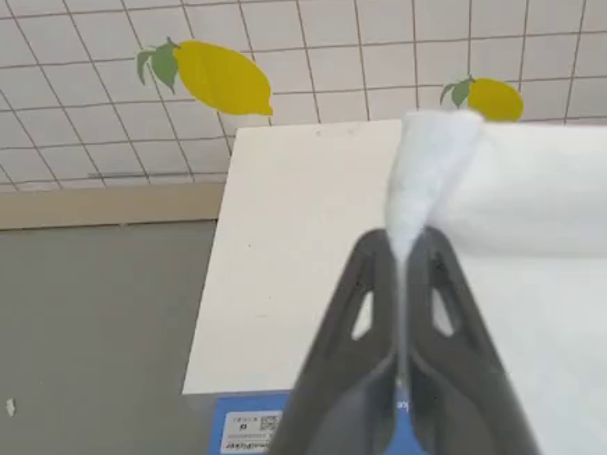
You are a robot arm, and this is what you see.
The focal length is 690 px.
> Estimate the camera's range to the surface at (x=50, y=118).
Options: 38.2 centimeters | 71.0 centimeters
71.0 centimeters
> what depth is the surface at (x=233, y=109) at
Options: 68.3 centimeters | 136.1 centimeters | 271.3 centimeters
68.3 centimeters
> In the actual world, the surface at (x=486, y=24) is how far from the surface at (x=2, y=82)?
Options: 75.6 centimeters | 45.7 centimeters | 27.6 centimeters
45.7 centimeters
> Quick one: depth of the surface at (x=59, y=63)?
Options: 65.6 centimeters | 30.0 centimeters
65.6 centimeters
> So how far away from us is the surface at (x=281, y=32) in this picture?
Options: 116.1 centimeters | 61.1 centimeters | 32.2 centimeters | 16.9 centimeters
61.1 centimeters
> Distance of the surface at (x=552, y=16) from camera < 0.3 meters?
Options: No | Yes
No
